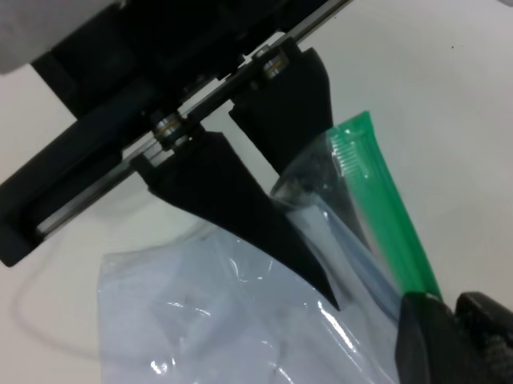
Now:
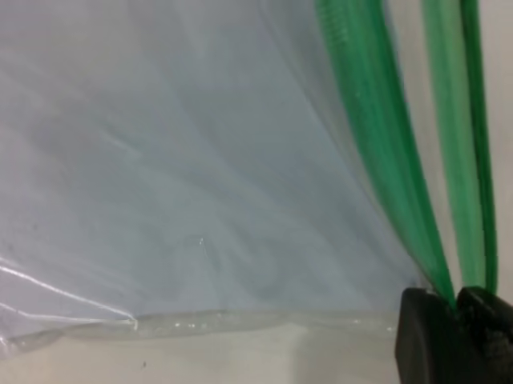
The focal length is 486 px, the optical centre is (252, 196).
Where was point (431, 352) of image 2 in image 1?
on the gripper
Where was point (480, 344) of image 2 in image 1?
on the gripper
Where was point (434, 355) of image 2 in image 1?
on the gripper
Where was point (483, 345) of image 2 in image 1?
on the gripper
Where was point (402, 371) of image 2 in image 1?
on the gripper
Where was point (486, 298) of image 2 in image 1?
on the gripper
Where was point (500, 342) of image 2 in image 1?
on the gripper
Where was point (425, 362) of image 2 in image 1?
on the gripper
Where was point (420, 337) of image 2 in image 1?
on the gripper
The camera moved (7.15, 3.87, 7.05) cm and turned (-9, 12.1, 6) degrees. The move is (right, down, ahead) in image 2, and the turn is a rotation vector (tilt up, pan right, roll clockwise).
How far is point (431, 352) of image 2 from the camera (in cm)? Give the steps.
Same point in image 1: it moves with the camera, so can't triangulate
Depth ≈ 9.6 cm
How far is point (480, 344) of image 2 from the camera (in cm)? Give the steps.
Same point in image 1: it moves with the camera, so can't triangulate
Depth ≈ 11.5 cm
